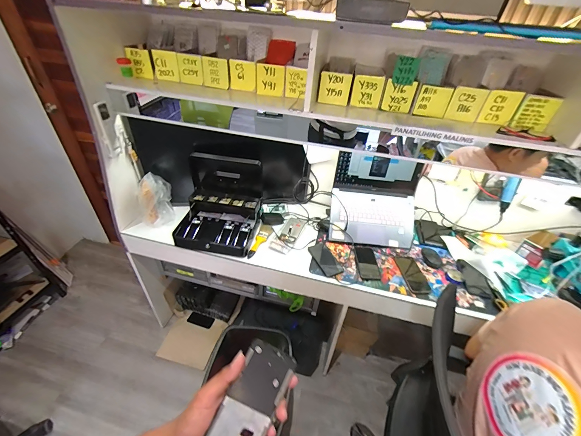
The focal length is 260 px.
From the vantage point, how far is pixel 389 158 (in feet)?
3.45

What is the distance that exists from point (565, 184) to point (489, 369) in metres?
0.78

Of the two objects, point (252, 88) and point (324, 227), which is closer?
point (252, 88)

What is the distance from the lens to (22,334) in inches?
50.79

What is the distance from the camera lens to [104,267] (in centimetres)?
167.6

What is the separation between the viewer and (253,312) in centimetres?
131.5

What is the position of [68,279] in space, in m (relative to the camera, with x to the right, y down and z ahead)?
(-1.311, 0.365, 1.540)

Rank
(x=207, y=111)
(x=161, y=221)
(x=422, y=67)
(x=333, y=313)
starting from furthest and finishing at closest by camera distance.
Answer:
(x=207, y=111)
(x=333, y=313)
(x=161, y=221)
(x=422, y=67)

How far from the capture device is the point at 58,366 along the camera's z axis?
1.27 meters

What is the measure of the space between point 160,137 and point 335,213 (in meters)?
0.75

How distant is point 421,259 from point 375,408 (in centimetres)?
85.7

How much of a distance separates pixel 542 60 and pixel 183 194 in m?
1.39

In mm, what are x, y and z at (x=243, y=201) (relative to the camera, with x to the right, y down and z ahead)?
(-198, -70, 1109)

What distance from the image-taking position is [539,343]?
0.59 metres

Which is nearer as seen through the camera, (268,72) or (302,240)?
(268,72)

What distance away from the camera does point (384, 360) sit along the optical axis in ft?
4.67

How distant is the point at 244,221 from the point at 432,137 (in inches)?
29.66

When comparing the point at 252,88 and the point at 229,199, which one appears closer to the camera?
the point at 252,88

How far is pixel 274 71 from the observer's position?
2.747ft

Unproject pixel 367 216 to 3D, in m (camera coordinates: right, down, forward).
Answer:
(0.326, -0.004, 1.101)

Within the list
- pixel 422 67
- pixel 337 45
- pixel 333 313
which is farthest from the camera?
pixel 333 313

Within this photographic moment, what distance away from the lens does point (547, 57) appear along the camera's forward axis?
747 mm

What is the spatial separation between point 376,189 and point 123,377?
1.50 metres
